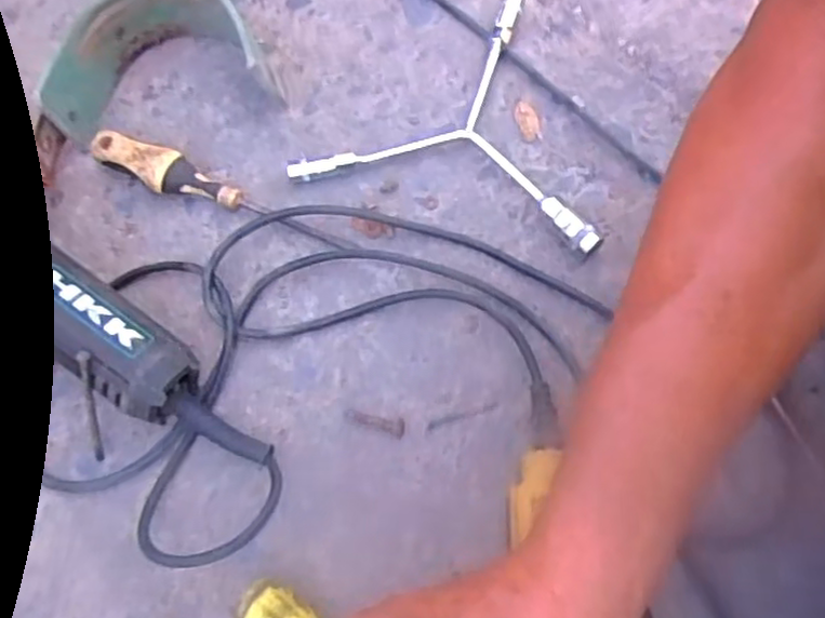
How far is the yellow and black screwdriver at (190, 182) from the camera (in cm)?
55.1
